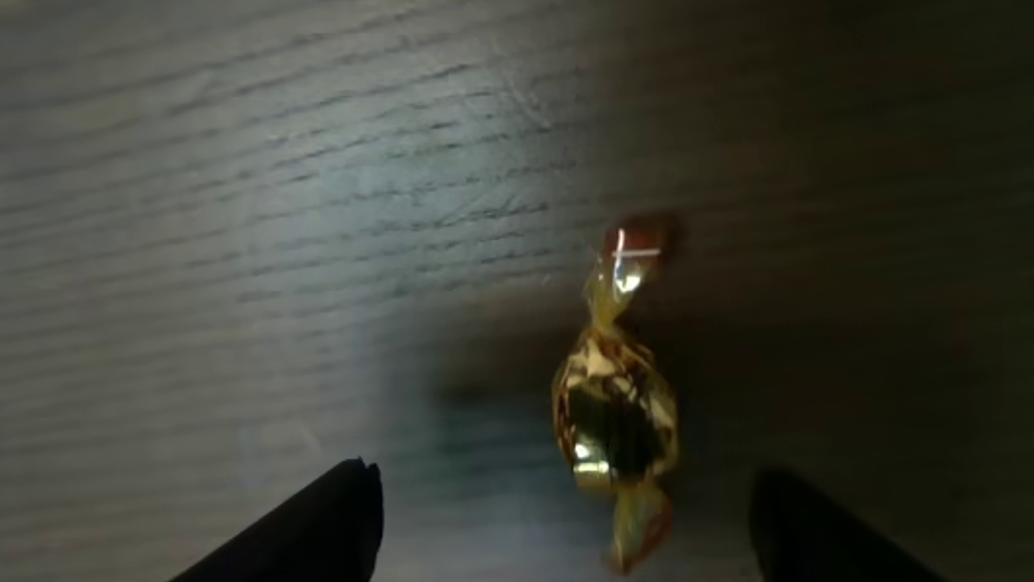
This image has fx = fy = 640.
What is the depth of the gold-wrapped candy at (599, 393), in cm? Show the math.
Actual size ~ 1.9 cm
Opposite edges: (553, 393), (672, 393)
Apparent size = 672 - 553 = 119 px
Distance from the camera = focal length * actual size / apparent size = 640 * 1.9 / 119 = 10.2 cm
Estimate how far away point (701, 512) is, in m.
0.084
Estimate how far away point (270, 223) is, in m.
0.107
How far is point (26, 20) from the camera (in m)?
0.101
